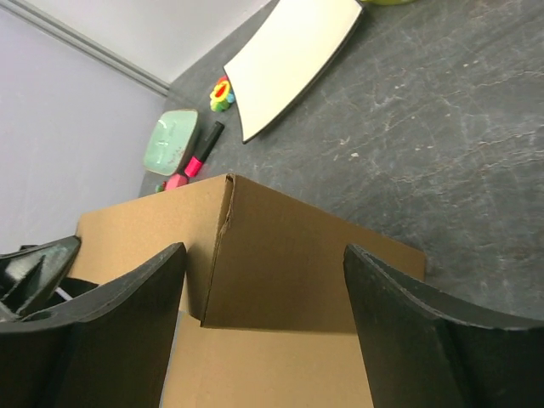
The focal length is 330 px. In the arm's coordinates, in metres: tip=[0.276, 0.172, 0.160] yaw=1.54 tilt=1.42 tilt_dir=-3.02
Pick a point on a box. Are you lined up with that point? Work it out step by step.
Box: at (265, 282)
Going straight down, the gripper lands at: (266, 251)
Gap right in the image ≈ 0.000 m
Gap up in the image ≈ -0.014 m
Image right, in the arm's axes = (cos(yaw), sin(yaw)) = (cos(1.54), sin(1.54)) = (0.031, 1.000)
Image up, in the arm's axes = (-sin(yaw), cos(yaw)) = (-1.000, 0.031)
Move = gap right * image right + gap up * image up = 0.000 * (0.031, 1.000) + (-0.014) * (-1.000, 0.031) = (0.014, 0.000) m
Goal = tip + move = (0.276, 0.172) + (0.014, 0.000) = (0.290, 0.172) m
Length of the move = sqrt(0.014^2 + 0.000^2) = 0.014 m
Lined up (within 0.02 m)? 0.014 < 0.02, so yes
